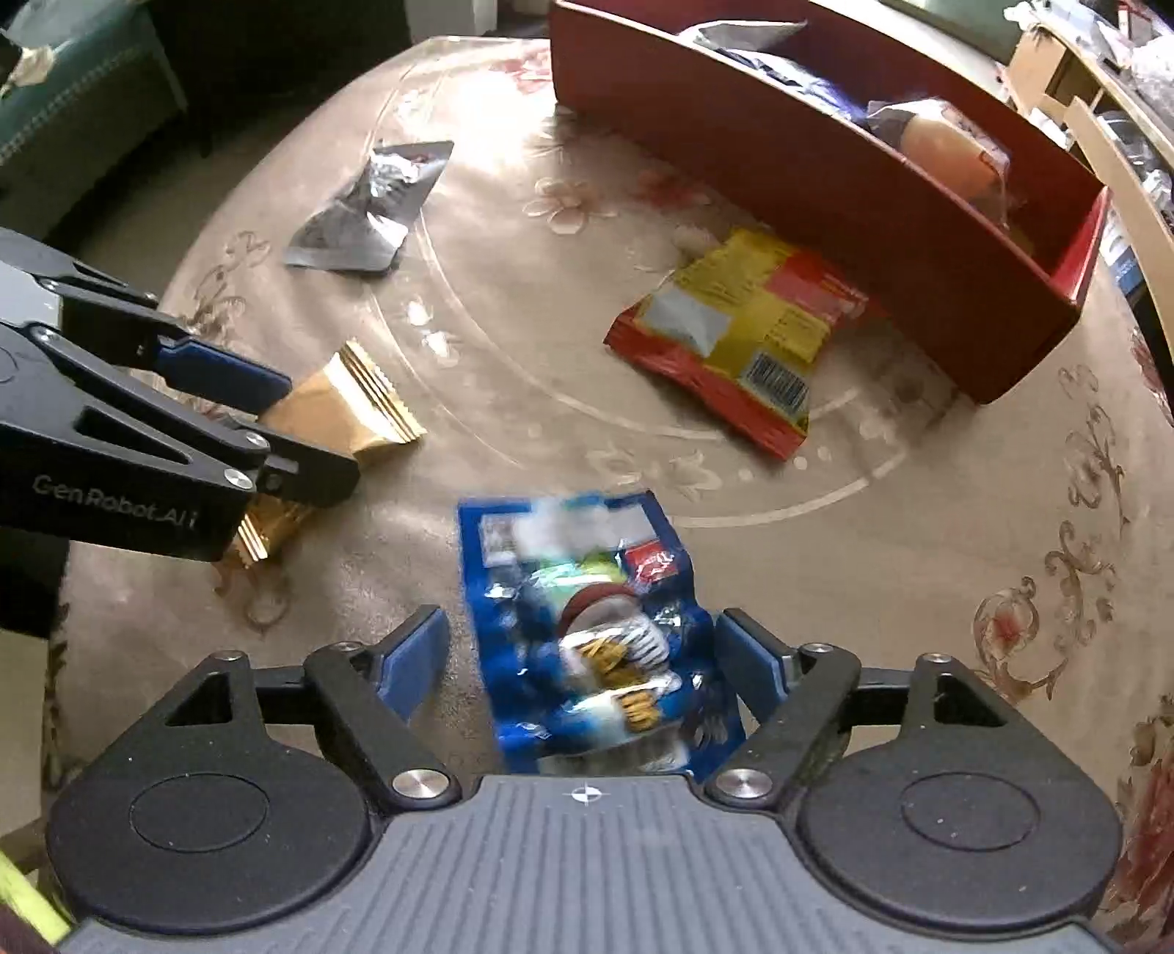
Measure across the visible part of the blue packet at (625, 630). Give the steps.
Real size ≈ 5.7 cm
Edges: (480, 661), (708, 614)
Size in pixels = sqrt((708 - 480)^2 + (661 - 614)^2) = 233 px
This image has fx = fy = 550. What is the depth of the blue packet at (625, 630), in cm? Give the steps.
Distance from the camera = focal length * real size / size in pixels = 550 * 5.7 / 233 = 13.5 cm
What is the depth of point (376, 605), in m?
0.158
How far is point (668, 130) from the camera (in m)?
0.217
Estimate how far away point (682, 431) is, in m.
0.179
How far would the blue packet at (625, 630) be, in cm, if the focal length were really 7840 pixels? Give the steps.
Distance from the camera = focal length * real size / size in pixels = 7840 * 5.7 / 233 = 191.8 cm
